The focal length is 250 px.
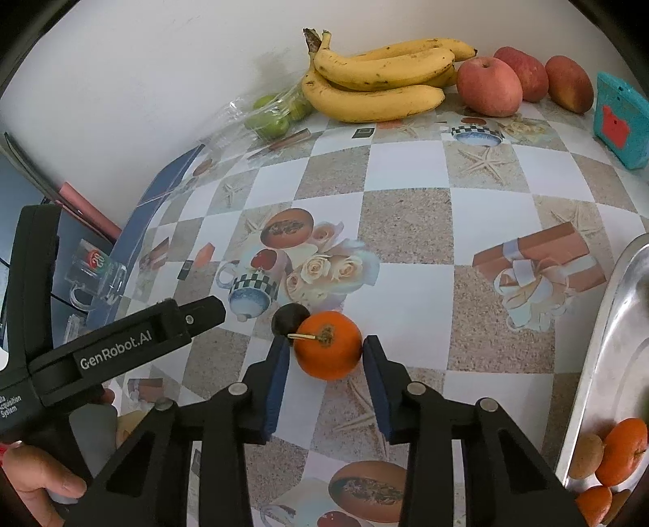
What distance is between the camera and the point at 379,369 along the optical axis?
0.297 ft

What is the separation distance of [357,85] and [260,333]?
25.7 centimetres

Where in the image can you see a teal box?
(621, 122)

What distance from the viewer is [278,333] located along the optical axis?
14.6 cm

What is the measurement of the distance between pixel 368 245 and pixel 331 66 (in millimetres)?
214

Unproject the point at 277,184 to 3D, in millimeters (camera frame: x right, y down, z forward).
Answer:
(-47, -96, 237)

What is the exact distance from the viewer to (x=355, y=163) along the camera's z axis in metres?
0.20

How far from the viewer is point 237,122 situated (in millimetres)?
267

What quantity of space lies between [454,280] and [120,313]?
0.43m

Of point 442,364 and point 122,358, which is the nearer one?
point 122,358

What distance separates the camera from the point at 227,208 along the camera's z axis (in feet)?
0.85

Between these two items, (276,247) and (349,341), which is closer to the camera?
(349,341)

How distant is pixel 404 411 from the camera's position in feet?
0.23

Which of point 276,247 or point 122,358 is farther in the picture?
point 276,247

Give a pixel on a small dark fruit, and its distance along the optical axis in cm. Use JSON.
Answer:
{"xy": [289, 317], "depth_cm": 14.3}

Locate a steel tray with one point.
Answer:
[609,357]

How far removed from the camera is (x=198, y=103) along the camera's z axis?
0.37 meters

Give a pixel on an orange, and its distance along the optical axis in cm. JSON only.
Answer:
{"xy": [327, 350], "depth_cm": 11.4}

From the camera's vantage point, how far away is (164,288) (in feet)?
0.84

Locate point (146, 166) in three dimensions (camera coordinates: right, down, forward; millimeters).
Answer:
(-546, -347, 567)

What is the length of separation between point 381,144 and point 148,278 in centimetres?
33.5
